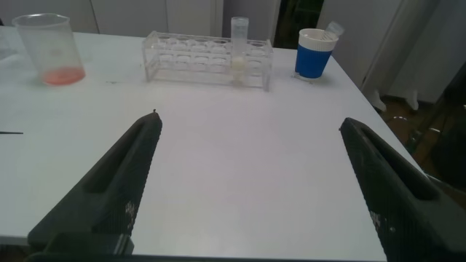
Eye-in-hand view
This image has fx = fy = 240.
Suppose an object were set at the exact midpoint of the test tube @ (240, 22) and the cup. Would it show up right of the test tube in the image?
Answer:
yes
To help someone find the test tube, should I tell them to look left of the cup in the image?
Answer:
yes
